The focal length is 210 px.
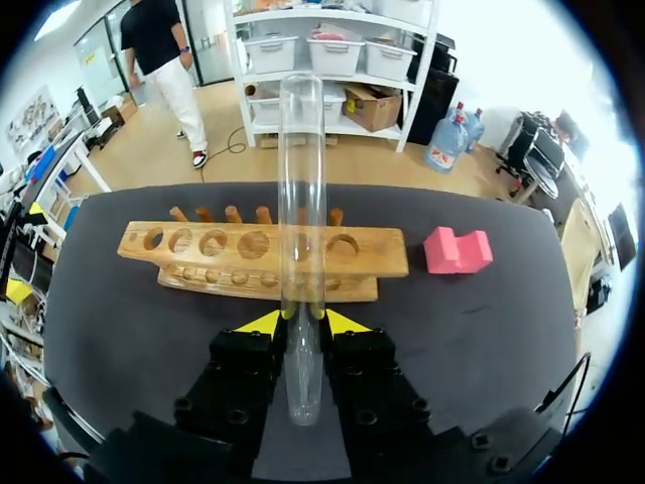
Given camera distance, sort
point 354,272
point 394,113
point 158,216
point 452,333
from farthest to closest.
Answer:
point 394,113, point 158,216, point 452,333, point 354,272

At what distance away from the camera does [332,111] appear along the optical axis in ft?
4.029

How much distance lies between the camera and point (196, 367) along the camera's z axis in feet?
0.535

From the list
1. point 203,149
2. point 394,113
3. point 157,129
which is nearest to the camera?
point 394,113

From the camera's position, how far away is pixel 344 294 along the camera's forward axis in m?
0.196

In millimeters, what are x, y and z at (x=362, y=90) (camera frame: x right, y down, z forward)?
(346, -943, 1129)

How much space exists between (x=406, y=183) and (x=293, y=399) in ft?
4.824

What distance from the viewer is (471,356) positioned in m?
0.163

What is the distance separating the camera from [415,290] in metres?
0.208

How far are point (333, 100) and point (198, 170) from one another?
1.098m

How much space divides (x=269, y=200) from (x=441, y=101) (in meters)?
1.674

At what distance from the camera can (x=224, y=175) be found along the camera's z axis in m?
1.387

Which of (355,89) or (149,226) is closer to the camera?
(149,226)

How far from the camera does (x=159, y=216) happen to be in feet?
0.828

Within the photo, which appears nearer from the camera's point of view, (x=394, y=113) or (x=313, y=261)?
(x=313, y=261)

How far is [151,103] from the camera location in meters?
2.405

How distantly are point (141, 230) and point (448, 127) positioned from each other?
166.1cm

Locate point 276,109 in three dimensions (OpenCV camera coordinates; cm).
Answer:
(-21.9, -84.2, 124.7)

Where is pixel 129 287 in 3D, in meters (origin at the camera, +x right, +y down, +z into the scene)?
(-0.235, 0.070, 0.198)

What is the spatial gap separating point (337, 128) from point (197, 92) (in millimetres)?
2497

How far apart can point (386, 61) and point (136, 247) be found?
4.460ft

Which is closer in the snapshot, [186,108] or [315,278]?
[315,278]

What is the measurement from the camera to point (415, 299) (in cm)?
20.3
